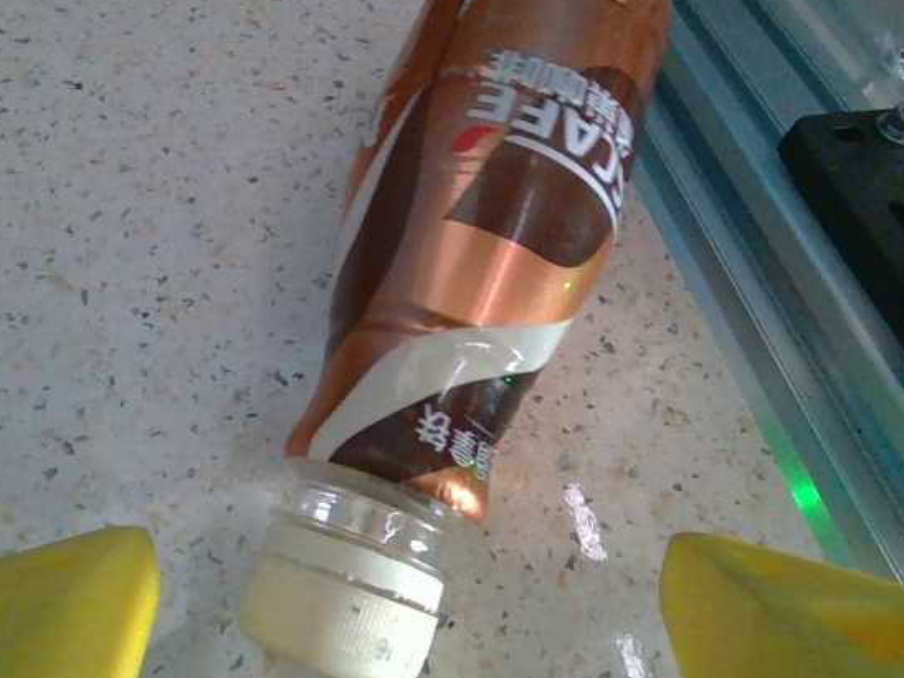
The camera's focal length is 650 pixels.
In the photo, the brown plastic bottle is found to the right of the gripper.
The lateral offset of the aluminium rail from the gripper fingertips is 10 centimeters to the right.
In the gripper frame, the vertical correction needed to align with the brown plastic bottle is 4 centimeters up.
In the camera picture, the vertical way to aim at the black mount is up.
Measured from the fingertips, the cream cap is 1 centimeter away.
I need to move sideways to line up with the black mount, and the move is 13 centimeters to the right.
